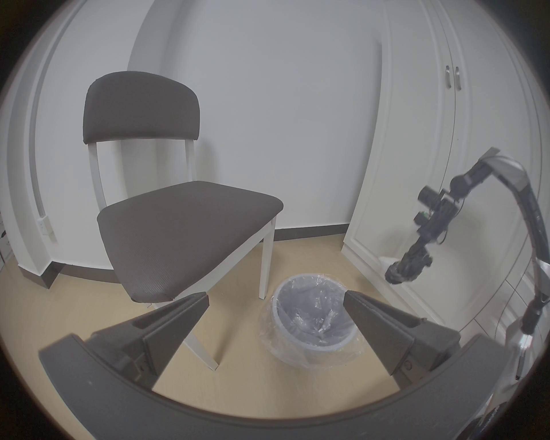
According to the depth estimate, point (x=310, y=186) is 888 mm from the camera.
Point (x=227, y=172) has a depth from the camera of 703 mm.
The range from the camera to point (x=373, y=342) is 51 mm.
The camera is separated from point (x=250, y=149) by 686 mm.
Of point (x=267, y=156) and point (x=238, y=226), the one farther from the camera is point (x=267, y=156).
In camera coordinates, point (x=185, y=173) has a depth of 634 mm.
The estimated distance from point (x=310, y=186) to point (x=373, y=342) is 897 mm.
